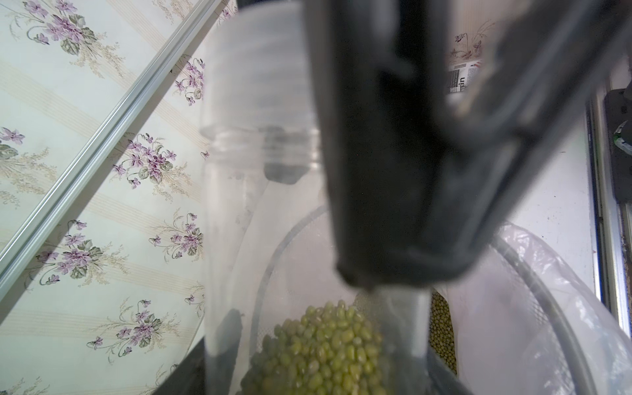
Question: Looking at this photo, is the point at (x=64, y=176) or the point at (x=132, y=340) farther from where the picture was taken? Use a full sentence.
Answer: Measured from the camera, the farther of the point at (x=64, y=176) and the point at (x=132, y=340) is the point at (x=132, y=340).

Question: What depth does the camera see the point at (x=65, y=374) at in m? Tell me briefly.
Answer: The depth at the point at (x=65, y=374) is 0.416 meters.

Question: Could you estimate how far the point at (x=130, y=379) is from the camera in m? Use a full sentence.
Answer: Looking through the camera, the point at (x=130, y=379) is about 0.496 meters away.

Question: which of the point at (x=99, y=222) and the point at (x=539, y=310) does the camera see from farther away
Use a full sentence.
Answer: Of the point at (x=99, y=222) and the point at (x=539, y=310), the more remote from the camera is the point at (x=99, y=222).

